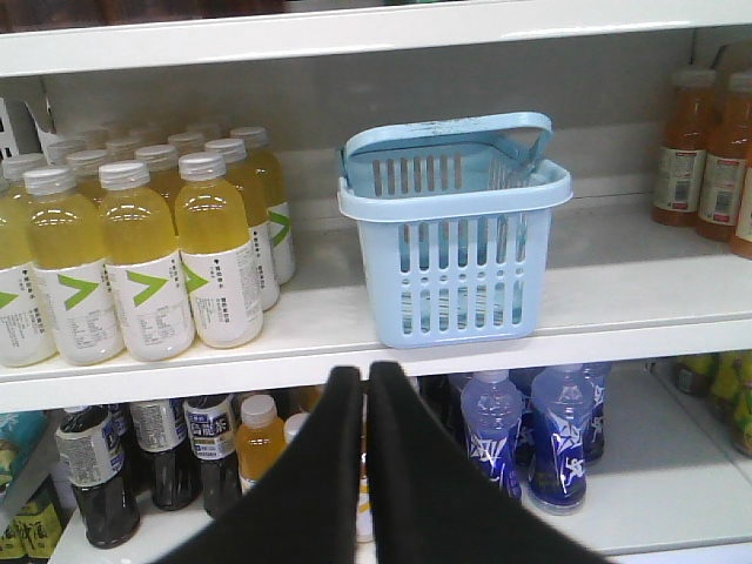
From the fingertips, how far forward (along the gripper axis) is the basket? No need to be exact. approx. 34 cm
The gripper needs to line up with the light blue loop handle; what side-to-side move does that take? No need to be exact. right 4 cm
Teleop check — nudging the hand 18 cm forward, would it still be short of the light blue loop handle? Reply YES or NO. YES
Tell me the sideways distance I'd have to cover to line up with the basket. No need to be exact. right 8 cm
